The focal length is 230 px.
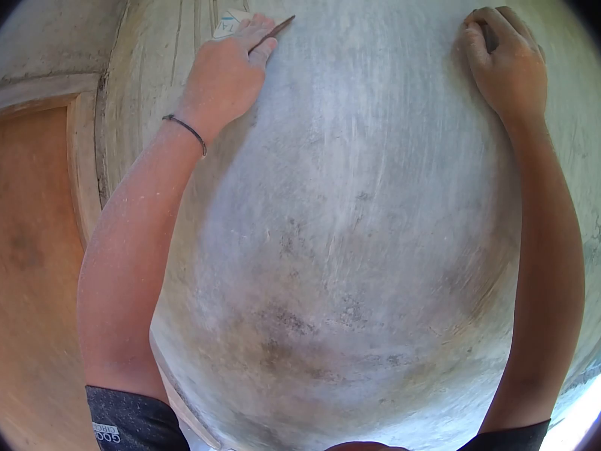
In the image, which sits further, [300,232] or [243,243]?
[243,243]

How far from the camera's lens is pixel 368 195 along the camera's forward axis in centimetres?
20.9

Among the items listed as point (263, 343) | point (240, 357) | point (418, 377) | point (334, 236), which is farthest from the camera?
point (240, 357)

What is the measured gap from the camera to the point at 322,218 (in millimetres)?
231

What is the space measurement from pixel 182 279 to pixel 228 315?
0.100 meters

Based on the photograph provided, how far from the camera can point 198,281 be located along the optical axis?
1.101 ft

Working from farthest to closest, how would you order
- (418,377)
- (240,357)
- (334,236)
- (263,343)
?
1. (240,357)
2. (263,343)
3. (418,377)
4. (334,236)

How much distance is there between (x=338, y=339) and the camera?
0.280 m

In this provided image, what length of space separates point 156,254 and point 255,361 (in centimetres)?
31.8

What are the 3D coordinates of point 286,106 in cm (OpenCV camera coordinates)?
(-1.2, -11.5, 20.3)

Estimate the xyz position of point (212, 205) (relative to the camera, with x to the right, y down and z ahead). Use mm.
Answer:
(-109, -25, 273)

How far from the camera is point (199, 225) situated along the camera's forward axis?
0.959 ft

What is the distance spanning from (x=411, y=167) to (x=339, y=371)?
0.302 metres

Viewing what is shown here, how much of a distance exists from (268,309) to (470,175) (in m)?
0.292

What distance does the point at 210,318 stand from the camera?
14.24 inches

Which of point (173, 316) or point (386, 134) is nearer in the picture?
point (386, 134)

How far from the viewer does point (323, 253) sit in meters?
0.244

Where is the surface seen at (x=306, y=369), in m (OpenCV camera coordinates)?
(0.011, 0.234, 0.325)

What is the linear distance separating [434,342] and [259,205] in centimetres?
27.6

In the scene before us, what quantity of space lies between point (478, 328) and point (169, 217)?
0.355m

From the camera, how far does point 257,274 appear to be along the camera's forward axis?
28.6cm

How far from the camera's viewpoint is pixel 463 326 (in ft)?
0.692
